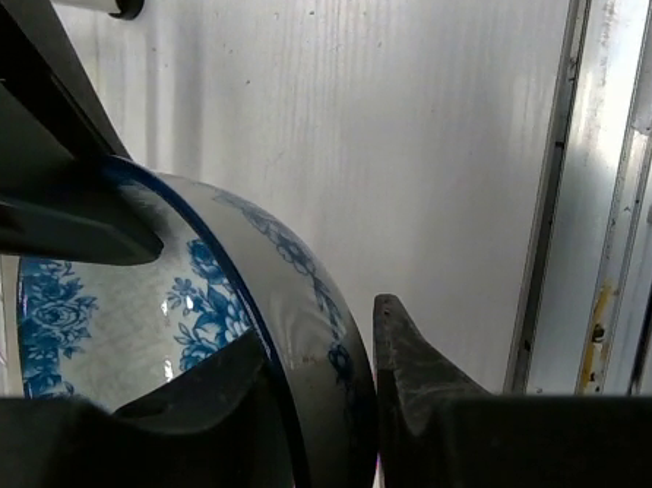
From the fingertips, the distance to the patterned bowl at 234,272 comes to 2 inches.
